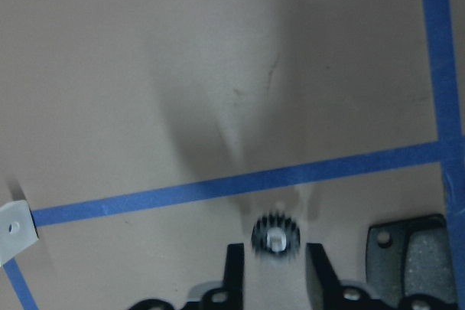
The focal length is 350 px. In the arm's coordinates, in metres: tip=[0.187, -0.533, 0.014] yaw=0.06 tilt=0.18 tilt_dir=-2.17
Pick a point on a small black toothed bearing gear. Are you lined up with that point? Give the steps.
Small black toothed bearing gear: pixel (276, 236)
Going straight down, the gripper lands at: (275, 247)
Gap right in the picture ≈ 0.000 m
Gap up in the picture ≈ 0.006 m
Picture right, in the arm's axes = (cos(yaw), sin(yaw)) = (cos(0.06), sin(0.06)) = (0.998, 0.060)
Picture up, in the arm's axes = (-sin(yaw), cos(yaw)) = (-0.060, 0.998)
Move = gap right * picture right + gap up * picture up = 0.000 * (0.998, 0.060) + 0.006 * (-0.060, 0.998) = (0.000, 0.006) m
Goal = tip + move = (0.187, -0.533) + (0.000, 0.006) = (0.187, -0.527) m
Distance to move = sqrt(0.000^2 + 0.006^2) = 0.006 m
Lined up (within 0.02 m)? 0.006 < 0.02, so yes
